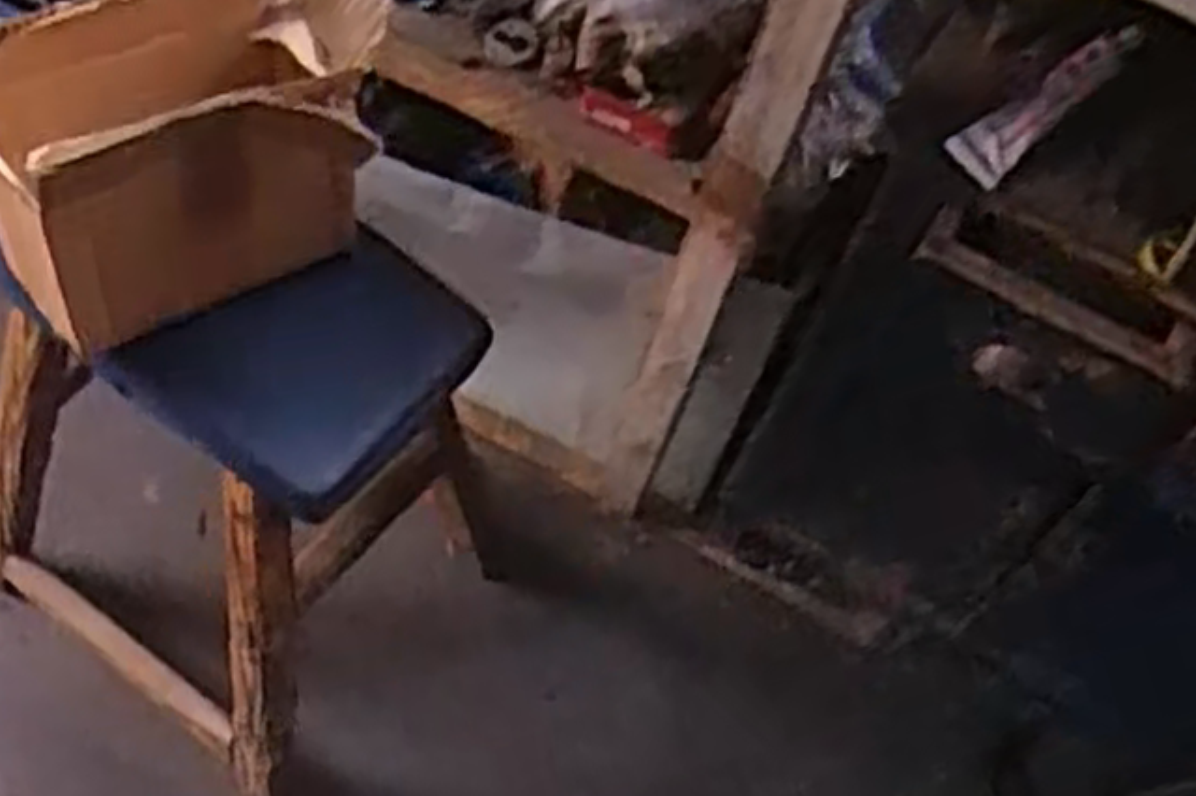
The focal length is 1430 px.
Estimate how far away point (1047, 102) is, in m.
0.865
